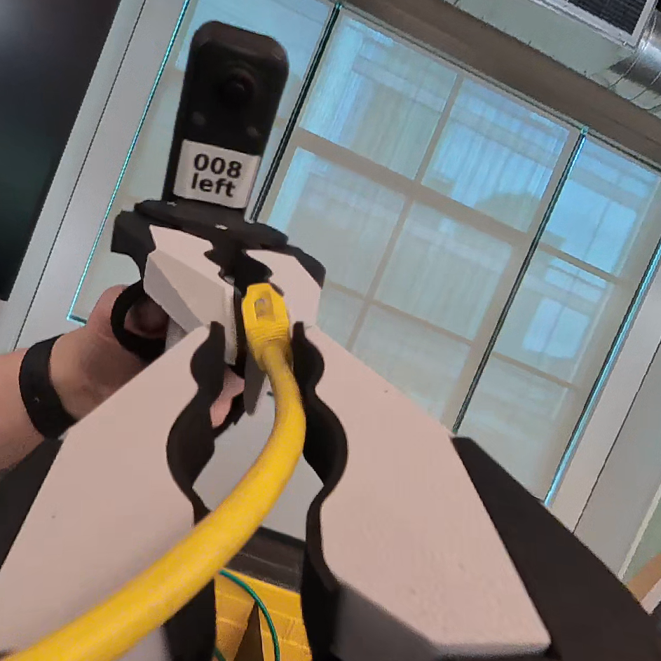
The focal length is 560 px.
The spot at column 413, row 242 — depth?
3.31 m
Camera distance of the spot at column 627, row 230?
3.60 m
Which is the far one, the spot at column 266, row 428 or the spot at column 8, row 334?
The spot at column 266, row 428
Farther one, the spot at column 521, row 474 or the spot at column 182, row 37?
The spot at column 521, row 474
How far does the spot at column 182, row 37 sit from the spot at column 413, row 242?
1.62 m
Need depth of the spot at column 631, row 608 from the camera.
0.07 m
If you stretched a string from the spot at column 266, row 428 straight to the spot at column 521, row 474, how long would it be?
1.60 m
